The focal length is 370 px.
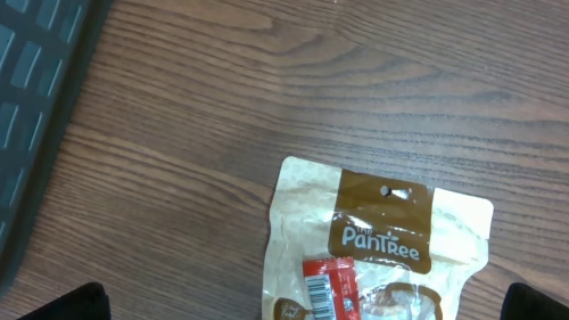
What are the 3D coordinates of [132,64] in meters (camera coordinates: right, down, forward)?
(-0.116, -0.073, 0.290)

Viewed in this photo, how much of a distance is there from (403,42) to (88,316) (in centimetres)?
26.9

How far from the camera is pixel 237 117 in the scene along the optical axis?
11.09 inches

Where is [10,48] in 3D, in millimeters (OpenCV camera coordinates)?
(-142, -58, 198)

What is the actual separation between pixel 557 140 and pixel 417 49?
12.4cm

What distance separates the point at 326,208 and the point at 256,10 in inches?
6.28

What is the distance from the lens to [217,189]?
0.912 feet

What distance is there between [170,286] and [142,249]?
0.034 metres

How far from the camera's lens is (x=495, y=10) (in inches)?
10.89

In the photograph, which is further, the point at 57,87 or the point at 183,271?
the point at 183,271

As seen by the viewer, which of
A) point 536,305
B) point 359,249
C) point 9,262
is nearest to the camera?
point 536,305

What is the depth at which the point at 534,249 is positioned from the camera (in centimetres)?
26.0

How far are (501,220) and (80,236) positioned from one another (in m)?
0.314

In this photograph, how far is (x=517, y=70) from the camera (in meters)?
0.272

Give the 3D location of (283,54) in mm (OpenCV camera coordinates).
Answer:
(0, -80, 284)

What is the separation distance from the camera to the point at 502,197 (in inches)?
10.43

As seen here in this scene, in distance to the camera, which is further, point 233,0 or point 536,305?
point 233,0

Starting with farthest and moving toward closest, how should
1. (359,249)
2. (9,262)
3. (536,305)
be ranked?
(9,262) → (359,249) → (536,305)

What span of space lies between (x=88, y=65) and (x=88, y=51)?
0.040ft

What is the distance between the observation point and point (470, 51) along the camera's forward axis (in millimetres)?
275

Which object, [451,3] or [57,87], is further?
[451,3]

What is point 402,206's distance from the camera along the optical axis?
26.2 centimetres

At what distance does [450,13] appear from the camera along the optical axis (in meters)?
0.279
